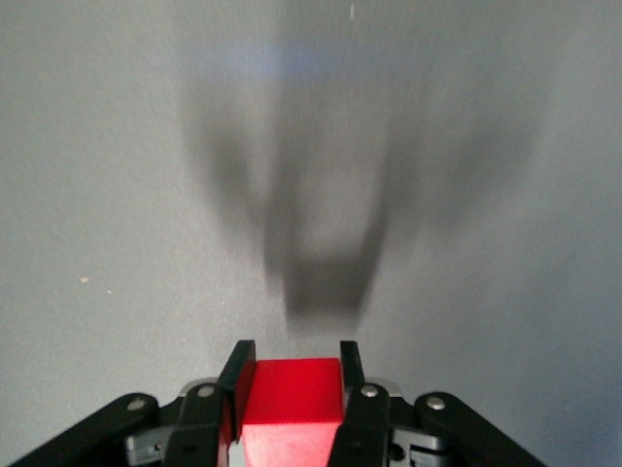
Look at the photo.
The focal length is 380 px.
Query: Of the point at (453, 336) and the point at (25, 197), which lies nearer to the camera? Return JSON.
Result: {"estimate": "point at (25, 197)"}
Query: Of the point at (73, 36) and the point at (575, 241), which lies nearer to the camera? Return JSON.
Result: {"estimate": "point at (73, 36)"}
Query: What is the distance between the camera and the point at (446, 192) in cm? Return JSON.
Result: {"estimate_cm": 16.1}
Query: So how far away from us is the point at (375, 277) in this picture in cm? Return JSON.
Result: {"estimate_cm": 18.0}
